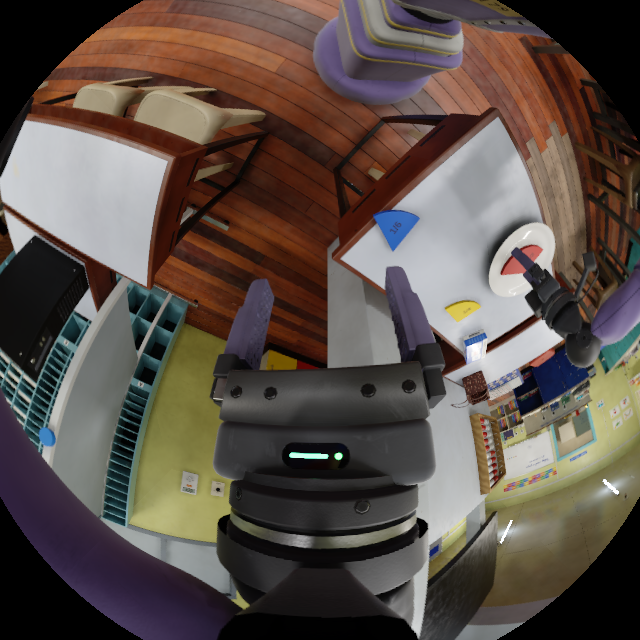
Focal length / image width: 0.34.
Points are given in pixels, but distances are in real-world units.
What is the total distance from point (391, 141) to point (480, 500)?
1949mm

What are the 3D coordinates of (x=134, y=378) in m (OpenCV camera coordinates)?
(-1.190, 0.375, 1.025)

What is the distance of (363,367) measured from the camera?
7.0cm

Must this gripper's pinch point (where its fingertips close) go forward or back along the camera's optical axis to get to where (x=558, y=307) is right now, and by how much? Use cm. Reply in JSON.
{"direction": "forward", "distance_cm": 4.7}

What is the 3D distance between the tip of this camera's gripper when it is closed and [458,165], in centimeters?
29.5

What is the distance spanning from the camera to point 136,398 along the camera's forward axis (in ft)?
3.421

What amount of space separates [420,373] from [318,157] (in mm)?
1042

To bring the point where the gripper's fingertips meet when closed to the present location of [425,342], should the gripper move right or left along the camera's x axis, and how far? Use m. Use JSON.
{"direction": "right", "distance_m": 0.039}

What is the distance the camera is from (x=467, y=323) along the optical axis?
0.491 m

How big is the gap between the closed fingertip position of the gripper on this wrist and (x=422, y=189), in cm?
25.8

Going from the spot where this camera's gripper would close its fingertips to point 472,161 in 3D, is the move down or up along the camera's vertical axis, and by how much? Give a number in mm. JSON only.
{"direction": "up", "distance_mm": 209}

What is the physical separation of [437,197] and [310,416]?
346 millimetres

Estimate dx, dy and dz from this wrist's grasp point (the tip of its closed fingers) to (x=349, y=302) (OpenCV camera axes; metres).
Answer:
(0.100, -0.039, 0.643)

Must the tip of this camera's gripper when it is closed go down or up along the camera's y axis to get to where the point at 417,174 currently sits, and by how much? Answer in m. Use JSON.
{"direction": "up", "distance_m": 0.185}

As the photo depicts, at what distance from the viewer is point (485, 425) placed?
1094 mm

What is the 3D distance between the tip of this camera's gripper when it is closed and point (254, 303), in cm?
4.4

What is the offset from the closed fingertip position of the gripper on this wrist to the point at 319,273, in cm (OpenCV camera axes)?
(-0.7, -26.2, 119.8)

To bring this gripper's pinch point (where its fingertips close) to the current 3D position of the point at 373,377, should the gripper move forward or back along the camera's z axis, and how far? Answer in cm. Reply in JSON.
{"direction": "back", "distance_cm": 6.2}

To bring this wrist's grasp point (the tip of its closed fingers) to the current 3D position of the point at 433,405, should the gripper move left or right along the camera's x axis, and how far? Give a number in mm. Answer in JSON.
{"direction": "right", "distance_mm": 42}

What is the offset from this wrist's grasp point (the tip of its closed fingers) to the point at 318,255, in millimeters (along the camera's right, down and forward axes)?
(-13, -347, 1096)
